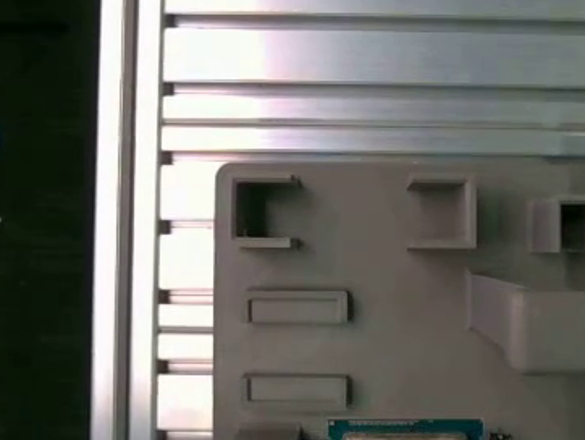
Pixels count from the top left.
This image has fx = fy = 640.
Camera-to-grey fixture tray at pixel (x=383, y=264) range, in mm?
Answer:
357
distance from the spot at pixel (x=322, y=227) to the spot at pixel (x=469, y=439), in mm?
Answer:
220
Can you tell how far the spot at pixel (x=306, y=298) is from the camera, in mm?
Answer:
352
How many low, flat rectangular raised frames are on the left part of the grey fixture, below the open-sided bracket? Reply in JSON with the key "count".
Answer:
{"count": 2}
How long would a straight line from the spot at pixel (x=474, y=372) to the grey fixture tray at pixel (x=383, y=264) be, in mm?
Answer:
80
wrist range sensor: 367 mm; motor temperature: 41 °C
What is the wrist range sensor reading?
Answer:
The wrist range sensor reads 367 mm.
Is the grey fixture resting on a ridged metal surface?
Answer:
Yes, it is.
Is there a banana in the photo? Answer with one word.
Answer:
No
